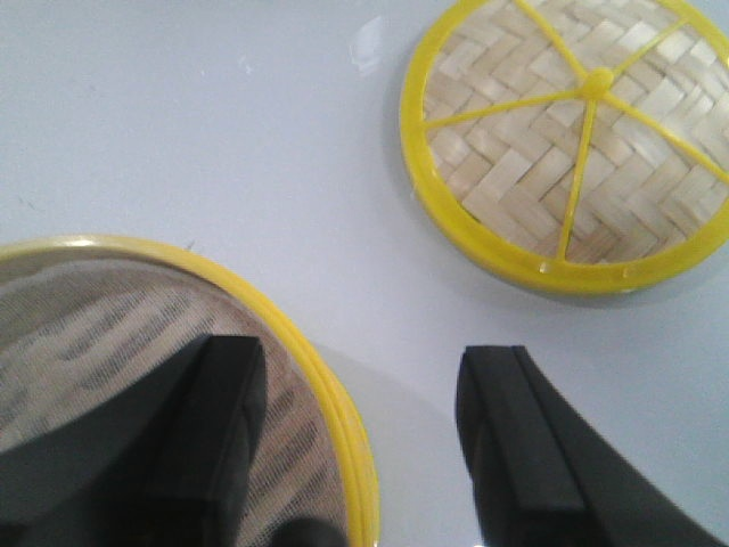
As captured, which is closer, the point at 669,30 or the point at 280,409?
the point at 280,409

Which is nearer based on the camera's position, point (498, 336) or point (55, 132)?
point (498, 336)

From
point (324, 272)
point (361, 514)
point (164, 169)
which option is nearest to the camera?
point (361, 514)

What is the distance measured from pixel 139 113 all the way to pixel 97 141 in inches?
1.29

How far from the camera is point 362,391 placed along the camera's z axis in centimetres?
31.6

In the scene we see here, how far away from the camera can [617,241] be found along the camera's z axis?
0.315 metres

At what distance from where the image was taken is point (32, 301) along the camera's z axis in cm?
23.5

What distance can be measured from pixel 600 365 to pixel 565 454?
0.863ft

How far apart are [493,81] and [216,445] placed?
0.999 ft

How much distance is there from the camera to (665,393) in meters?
0.313

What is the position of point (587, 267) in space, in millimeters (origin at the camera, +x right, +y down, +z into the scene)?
(124, 11, 314)

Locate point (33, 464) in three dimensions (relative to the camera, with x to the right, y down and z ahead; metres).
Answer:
(-0.041, 0.027, 0.070)

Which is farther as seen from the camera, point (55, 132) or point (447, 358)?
point (55, 132)

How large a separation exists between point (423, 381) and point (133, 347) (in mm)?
156

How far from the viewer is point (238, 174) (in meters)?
0.360

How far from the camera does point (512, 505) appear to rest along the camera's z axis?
0.249 feet

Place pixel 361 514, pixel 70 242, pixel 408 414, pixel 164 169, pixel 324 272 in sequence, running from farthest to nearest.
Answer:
1. pixel 164 169
2. pixel 324 272
3. pixel 408 414
4. pixel 361 514
5. pixel 70 242

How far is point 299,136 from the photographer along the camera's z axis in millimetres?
367

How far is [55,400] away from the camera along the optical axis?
0.804 ft

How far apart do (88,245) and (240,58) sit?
217mm

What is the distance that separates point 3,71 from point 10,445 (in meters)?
0.272

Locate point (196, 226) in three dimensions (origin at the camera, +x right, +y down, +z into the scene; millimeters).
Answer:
(-106, -14, 350)

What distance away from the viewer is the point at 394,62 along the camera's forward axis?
383 millimetres
